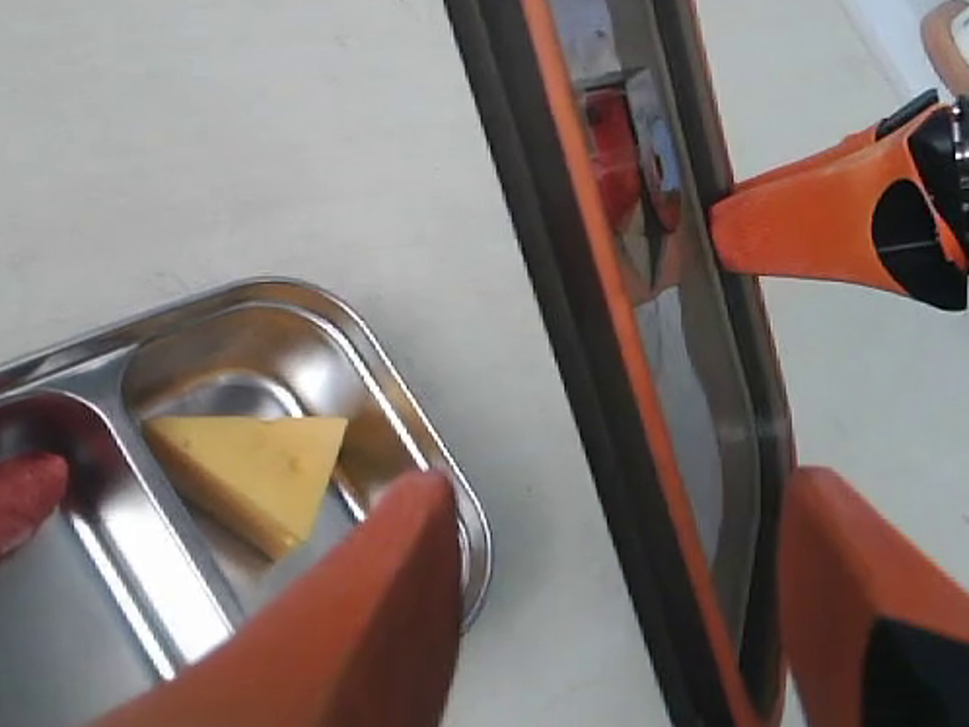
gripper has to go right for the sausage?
no
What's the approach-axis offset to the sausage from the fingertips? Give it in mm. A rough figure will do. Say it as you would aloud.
one hundred seventy-one millimetres
